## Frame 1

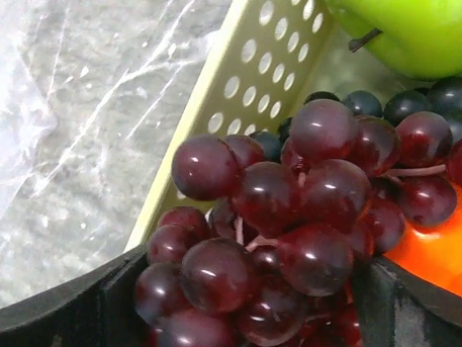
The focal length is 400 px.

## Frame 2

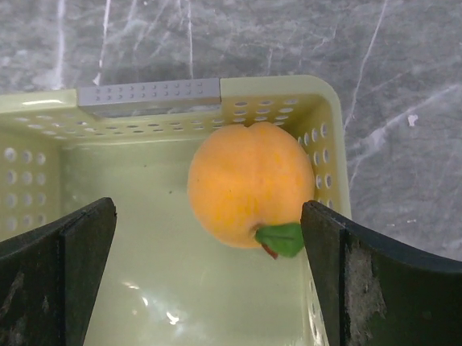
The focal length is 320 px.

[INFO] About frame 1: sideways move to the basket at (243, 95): Left: 8 millimeters.
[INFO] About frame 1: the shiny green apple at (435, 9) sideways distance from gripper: Right: 56 millimeters.
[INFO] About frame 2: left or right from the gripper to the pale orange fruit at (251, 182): Right.
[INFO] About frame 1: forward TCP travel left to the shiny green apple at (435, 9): 48 millimeters.
